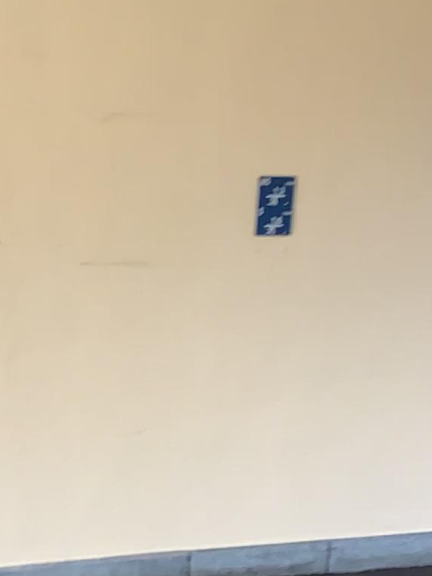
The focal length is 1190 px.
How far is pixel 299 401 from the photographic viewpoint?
4729mm

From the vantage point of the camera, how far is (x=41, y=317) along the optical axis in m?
4.33

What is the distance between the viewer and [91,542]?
15.1ft

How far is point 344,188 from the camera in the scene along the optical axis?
454 cm

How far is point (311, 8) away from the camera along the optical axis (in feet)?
14.1

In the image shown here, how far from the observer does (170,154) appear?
4.31m

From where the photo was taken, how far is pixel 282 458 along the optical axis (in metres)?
4.77

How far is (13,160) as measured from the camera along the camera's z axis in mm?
4144
